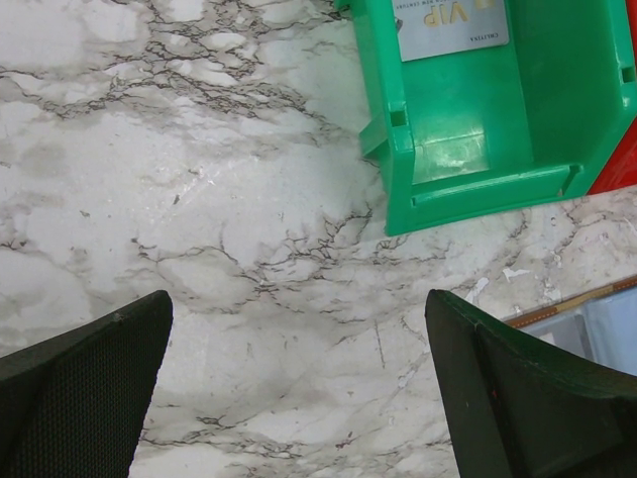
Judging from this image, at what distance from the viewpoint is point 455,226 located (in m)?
0.281

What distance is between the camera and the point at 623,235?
0.290 metres

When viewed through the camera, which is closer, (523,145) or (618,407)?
(618,407)

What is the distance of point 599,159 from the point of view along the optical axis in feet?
0.740

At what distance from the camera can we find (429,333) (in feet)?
0.478

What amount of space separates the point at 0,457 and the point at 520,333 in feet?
0.338

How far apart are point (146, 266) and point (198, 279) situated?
32 mm

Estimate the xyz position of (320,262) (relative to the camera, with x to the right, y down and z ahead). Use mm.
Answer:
(1, 15, 276)

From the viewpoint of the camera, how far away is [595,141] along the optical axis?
0.727 ft

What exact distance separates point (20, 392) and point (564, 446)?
0.291 ft

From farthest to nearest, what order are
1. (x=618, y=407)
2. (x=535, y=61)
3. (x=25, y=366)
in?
(x=535, y=61) > (x=25, y=366) > (x=618, y=407)

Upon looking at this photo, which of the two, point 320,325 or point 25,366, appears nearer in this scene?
point 25,366

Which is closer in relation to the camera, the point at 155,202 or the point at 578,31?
the point at 578,31

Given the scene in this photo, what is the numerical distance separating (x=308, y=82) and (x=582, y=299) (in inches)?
8.98

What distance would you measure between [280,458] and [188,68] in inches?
9.90

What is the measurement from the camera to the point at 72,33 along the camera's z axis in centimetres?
25.9

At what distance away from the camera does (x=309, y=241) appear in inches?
10.83

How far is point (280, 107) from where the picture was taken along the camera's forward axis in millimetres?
270

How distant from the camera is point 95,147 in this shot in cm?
26.3

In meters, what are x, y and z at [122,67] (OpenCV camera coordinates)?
(-0.117, -0.103, 0.262)

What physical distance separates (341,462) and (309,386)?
56 mm

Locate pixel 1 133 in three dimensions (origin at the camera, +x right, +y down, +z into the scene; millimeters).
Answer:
(-189, -62, 259)

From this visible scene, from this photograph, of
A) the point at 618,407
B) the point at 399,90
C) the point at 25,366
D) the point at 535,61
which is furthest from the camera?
the point at 535,61
